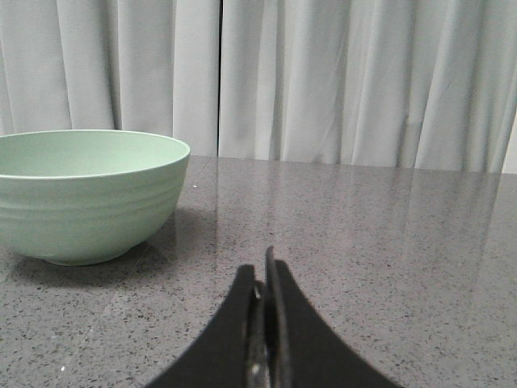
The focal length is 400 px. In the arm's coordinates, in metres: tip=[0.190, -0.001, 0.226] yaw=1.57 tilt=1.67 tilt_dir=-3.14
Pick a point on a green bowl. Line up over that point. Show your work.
Green bowl: pixel (85, 193)
Spot straight below the gripper: below the picture
Offset right in the picture ≈ -0.125 m
Offset up in the picture ≈ 0.165 m
Picture right, in the arm's axes = (cos(yaw), sin(yaw)) = (cos(1.57), sin(1.57)) = (0.001, 1.000)
Picture up, in the arm's axes = (-sin(yaw), cos(yaw)) = (-1.000, 0.001)
Move = offset right × picture right + offset up × picture up = -0.125 × (0.001, 1.000) + 0.165 × (-1.000, 0.001) = (-0.165, -0.125) m
New position = tip + move = (0.190, -0.001) + (-0.165, -0.125) = (0.025, -0.126) m
Distance to move = √((-0.165)² + (-0.125)²) = 0.207 m
Lined up before moving (within 0.02 m)? 0.207 ≥ 0.02, so no
